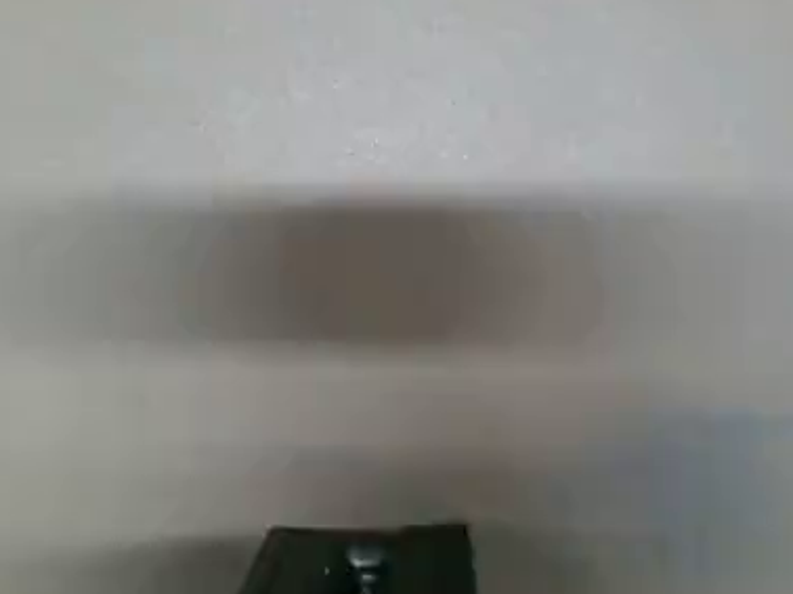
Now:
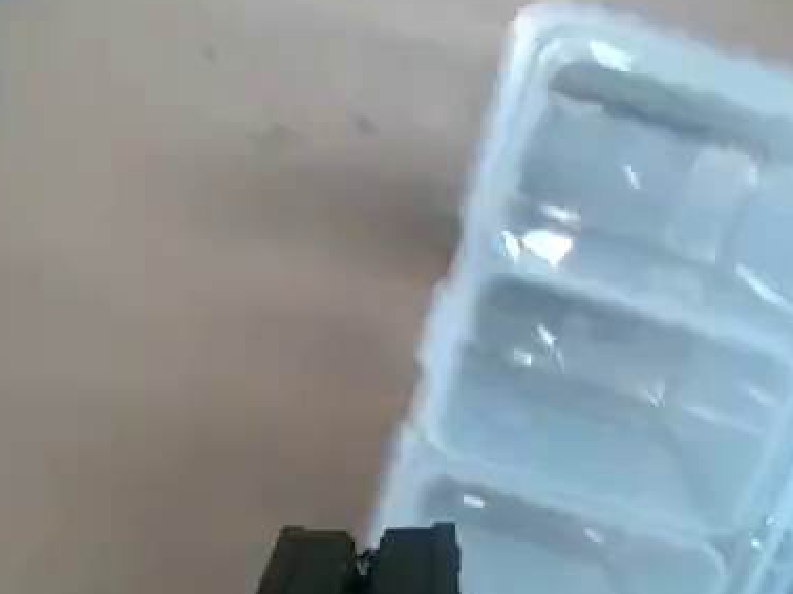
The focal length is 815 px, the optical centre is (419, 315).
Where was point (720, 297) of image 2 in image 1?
out of view
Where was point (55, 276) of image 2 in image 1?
out of view
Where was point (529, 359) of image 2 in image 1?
out of view
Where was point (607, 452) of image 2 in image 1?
out of view
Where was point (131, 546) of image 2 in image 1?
out of view
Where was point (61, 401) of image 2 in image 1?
out of view
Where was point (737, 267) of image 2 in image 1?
out of view
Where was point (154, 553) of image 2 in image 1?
out of view
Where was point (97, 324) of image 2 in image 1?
out of view
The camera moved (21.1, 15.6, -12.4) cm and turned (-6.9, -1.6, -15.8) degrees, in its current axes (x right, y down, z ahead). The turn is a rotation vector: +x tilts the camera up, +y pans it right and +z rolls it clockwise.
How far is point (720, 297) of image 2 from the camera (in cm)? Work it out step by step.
Match in image 1: out of view, so can't triangulate
Depth by eye ≈ 29.3 cm
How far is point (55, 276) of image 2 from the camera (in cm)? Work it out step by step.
Match in image 1: out of view, so can't triangulate
Depth by eye ≈ 31.7 cm
